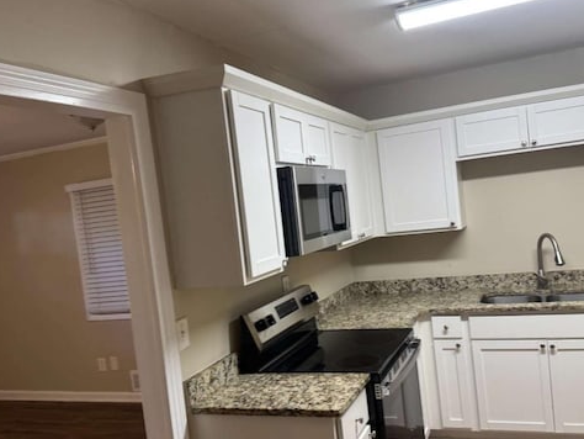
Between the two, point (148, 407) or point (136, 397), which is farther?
point (136, 397)

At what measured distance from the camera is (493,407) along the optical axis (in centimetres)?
323

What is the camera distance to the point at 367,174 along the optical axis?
3713 mm

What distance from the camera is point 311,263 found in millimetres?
3486

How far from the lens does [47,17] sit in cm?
180

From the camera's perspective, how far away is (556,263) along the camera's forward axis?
11.7ft

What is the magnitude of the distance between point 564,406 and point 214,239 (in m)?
2.32

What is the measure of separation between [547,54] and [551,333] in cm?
181

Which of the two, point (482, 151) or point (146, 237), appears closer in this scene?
point (146, 237)

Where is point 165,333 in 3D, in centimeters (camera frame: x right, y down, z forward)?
(-48, 44, 211)

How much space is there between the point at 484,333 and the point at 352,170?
127cm

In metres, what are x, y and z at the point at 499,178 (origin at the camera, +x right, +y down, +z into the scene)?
(1.45, -0.29, 3.77)

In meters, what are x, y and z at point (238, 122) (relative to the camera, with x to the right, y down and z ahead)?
(-0.20, -0.37, 2.11)

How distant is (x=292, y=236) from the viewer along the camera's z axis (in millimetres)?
2396

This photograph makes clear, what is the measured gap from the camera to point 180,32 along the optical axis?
2.45 meters

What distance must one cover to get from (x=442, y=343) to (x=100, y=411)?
3076 millimetres

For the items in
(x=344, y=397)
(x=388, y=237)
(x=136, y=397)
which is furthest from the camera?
(x=136, y=397)

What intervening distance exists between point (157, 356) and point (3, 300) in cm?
405

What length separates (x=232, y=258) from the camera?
208 centimetres

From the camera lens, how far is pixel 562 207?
3.62 m

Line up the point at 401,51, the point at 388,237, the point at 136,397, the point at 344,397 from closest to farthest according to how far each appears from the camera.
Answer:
the point at 344,397
the point at 401,51
the point at 388,237
the point at 136,397

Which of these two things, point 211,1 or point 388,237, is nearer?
point 211,1

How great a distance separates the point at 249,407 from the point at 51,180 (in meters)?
3.82
